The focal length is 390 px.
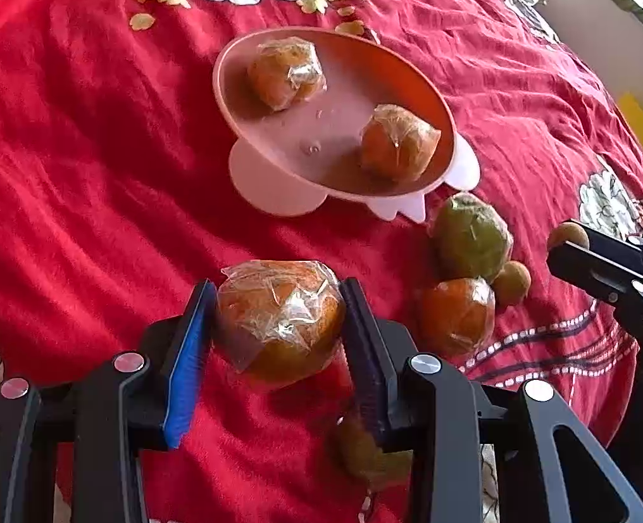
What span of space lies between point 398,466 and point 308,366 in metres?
0.075

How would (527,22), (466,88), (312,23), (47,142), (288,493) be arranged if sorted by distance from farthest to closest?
(527,22) → (466,88) → (312,23) → (47,142) → (288,493)

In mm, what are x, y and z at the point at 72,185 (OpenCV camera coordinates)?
(-113, -32, 150)

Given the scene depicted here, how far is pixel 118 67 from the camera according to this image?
0.562 ft

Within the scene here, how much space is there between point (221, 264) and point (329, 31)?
0.179m

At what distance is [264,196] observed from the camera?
6.43 inches

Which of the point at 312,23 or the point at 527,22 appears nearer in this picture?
the point at 312,23

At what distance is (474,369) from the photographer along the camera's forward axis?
0.194 metres

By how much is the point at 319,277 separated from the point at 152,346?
4.9 cm

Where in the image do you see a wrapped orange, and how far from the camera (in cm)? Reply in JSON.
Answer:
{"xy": [279, 321], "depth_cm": 9.7}

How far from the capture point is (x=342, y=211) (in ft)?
0.638

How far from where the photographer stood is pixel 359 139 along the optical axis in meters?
0.226

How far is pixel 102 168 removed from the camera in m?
0.160

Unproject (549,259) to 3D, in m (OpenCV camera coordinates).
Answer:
(0.111, 0.003, 0.166)

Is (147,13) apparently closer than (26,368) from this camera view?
No

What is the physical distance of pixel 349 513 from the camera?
13.9cm

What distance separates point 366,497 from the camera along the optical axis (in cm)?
14.5

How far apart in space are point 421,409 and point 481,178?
0.205 metres
